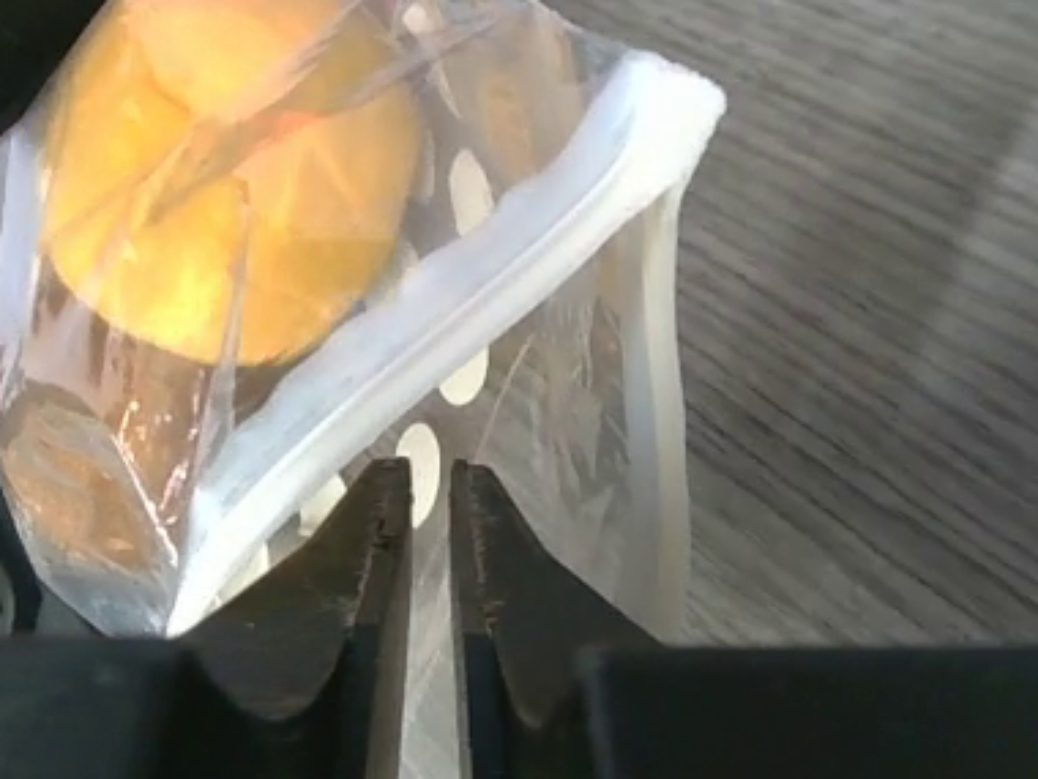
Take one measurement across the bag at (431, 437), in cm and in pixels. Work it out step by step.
Physical size ≈ 13.0 cm
Edge pixels: (17, 126), (680, 623)
Apparent size = sqrt((680 - 17)^2 + (623 - 126)^2) = 829 px
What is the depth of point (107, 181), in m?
0.147
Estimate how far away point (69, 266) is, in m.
0.147
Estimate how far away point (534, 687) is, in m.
0.072
